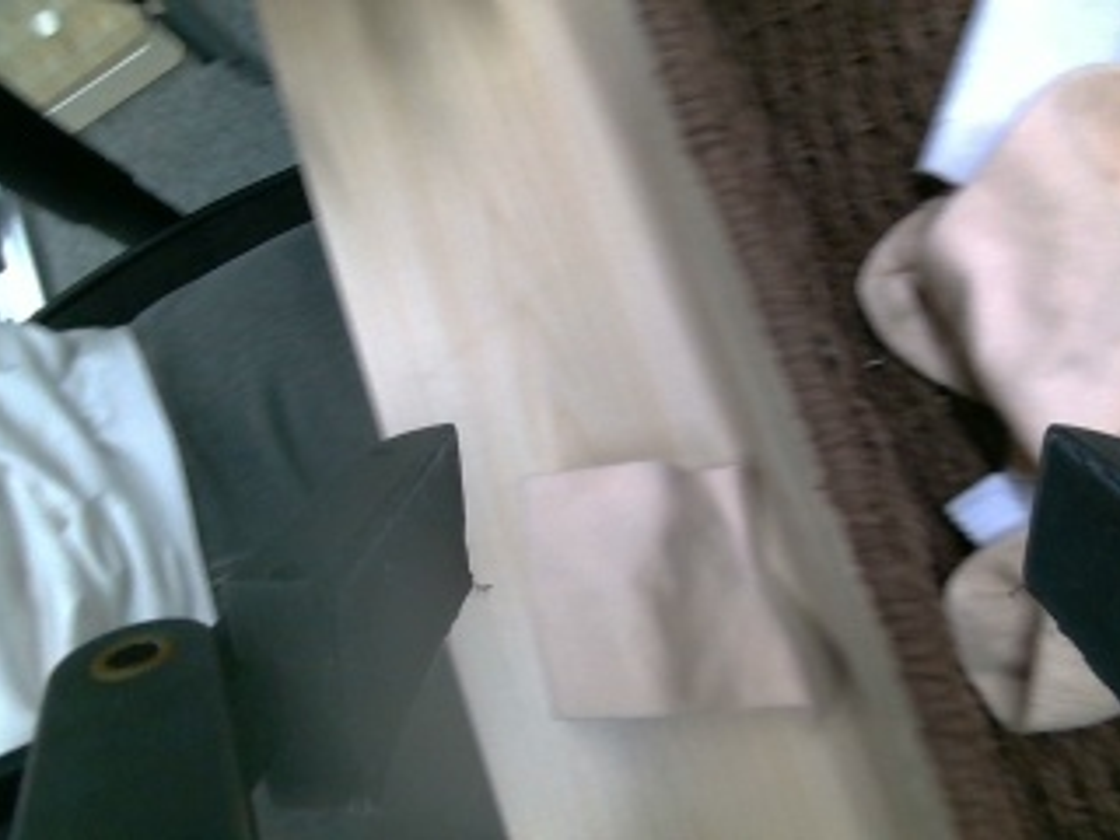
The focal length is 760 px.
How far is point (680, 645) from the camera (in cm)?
26.6
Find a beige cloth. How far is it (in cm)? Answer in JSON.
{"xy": [670, 631], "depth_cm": 26.7}
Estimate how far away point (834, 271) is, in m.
0.261
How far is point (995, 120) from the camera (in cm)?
24.1
